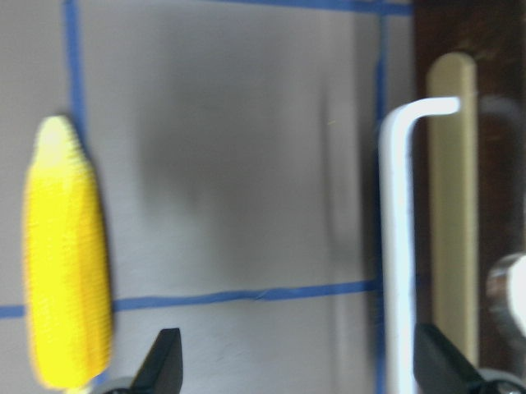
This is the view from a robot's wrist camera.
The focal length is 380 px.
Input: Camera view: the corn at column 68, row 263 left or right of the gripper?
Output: left
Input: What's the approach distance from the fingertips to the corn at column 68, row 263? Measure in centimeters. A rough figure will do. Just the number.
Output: 9
